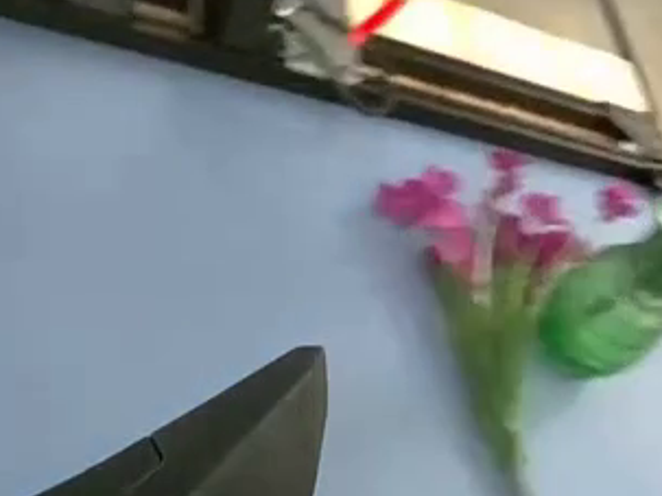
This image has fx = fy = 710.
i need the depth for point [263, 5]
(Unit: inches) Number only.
18.5
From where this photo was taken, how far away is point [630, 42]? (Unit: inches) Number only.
97.6
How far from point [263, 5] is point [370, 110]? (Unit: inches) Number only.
4.0
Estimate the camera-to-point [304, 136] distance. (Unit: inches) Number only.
19.4
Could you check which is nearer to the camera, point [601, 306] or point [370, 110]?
point [601, 306]
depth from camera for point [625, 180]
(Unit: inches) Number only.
22.8
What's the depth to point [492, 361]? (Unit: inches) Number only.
16.0
